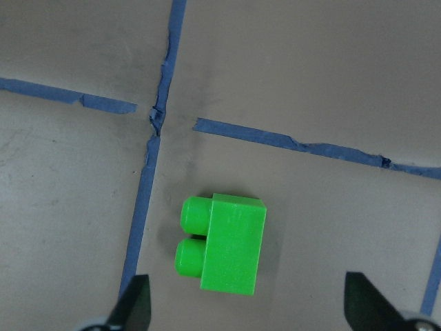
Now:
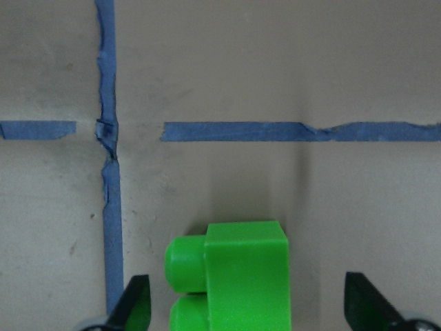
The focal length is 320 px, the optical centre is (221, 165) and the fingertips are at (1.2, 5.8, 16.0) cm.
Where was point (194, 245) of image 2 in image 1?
[204, 202]
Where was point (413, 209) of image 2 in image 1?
[353, 210]
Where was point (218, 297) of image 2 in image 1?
[213, 239]
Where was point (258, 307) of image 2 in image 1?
[239, 251]
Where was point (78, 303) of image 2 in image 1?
[108, 231]
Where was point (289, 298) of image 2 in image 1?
[259, 252]
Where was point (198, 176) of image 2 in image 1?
[212, 158]
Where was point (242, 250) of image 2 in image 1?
[236, 210]
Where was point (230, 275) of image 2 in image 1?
[225, 225]
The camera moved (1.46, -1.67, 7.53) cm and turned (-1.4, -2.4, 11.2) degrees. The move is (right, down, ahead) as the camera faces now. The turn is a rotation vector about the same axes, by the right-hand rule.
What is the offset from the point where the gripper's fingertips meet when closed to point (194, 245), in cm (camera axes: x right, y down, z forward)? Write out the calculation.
Same point in image 1: (204, 202)
Lens distortion: small
Corrected for the turn = (204, 202) rotated by (1.4, 2.4, -11.2) degrees = (224, 195)
Parallax in y = 195 − 245 = -50 px
Pixels from centre = 195 − 165 = 30 px
Depth = (focal length × move down − pixels from centre × move ahead) / parallax = (320 × (-1.67) − 30 × 7.53) / (-50) = (-534.4 − 225.9) / (-50) = -760.3 / (-50) = 15.2 cm
Right of the camera = (x − centre x) × depth / focal length = (194 − 221) × 15.2 / 320 = -1.3 cm
Down from the camera = (y − centre y) × depth / focal length = (245 − 165) × 15.2 / 320 = 3.8 cm
Offset = (right, down, depth) − fingertips = (-1.3, 3.8, 15.2) − (1.2, 5.8, 16.0) = (-2.5, -2.0, -0.8) cm
Between the fingers? no
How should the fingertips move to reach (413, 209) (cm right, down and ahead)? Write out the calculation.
Same point in image 1: (353, 210)
Lens distortion: small
Corrected for the turn = (353, 210) rotated by (1.4, 2.4, -11.2) degrees = (374, 175)
Parallax in x = 374 − 413 = -39 px
Pixels from centre = 374 − 221 = 153 px
Depth = (focal length × move right − pixels from centre × move ahead) / parallax = (320 × 1.46 − 153 × 7.53) / (-39) = (467.2 − 1152.09) / (-39) = -684.89 / (-39) = 17.6 cm
Right of the camera = (x − centre x) × depth / focal length = (413 − 221) × 17.6 / 320 = 10.6 cm
Down from the camera = (y − centre y) × depth / focal length = (209 − 165) × 17.6 / 320 = 2.4 cm
Offset = (right, down, depth) − fingertips = (10.6, 2.4, 17.6) − (1.2, 5.8, 16.0) = (9.4, -3.4, 1.6) cm
Between the fingers? no
